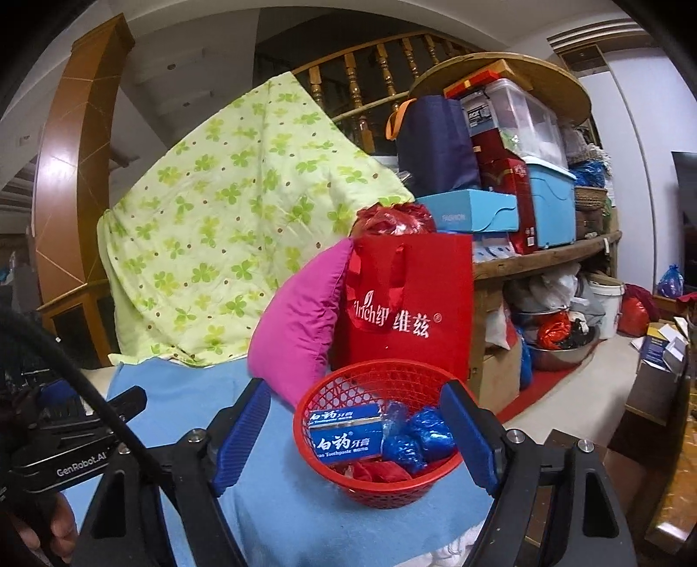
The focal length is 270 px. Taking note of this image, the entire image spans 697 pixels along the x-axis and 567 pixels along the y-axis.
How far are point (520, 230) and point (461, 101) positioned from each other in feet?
2.027

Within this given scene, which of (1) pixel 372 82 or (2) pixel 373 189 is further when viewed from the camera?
(1) pixel 372 82

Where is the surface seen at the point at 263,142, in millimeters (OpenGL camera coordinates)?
(-402, 737, -985)

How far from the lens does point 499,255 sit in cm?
66.5

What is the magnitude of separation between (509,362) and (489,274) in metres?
0.463

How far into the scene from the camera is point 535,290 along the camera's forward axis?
102.4 cm

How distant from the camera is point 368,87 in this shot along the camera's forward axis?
4.421 feet

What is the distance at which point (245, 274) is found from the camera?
1131 millimetres

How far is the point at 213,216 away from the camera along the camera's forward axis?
1064 mm

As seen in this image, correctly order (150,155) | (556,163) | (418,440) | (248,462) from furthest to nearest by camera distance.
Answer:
(150,155) > (556,163) > (248,462) > (418,440)

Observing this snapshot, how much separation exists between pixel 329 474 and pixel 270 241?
0.925 meters

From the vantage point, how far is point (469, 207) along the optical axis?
1.922 feet

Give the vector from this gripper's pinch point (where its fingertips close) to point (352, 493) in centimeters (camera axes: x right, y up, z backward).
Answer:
(-0.3, -21.3, -17.0)

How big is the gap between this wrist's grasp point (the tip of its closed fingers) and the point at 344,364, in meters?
0.517

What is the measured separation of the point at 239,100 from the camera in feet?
3.312

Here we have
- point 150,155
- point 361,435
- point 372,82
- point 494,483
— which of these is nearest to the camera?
point 494,483

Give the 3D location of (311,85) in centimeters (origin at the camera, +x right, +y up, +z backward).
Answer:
(-24.6, 129.9, -115.4)

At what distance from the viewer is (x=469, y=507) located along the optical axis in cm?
27.2

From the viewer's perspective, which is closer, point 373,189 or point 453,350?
point 453,350

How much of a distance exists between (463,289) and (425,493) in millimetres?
321

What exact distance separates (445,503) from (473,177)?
838mm

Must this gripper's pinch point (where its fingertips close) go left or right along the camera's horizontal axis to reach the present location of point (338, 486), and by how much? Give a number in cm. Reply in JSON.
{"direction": "left", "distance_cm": 2.4}

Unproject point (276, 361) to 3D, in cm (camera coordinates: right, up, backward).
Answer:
(-16.7, -11.6, -55.9)

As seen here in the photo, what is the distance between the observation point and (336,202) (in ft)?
2.599

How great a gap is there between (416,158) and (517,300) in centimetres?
81.1

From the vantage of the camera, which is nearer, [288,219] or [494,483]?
[494,483]

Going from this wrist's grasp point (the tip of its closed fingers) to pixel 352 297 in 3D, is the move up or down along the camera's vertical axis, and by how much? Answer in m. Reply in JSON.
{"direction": "up", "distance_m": 0.058}
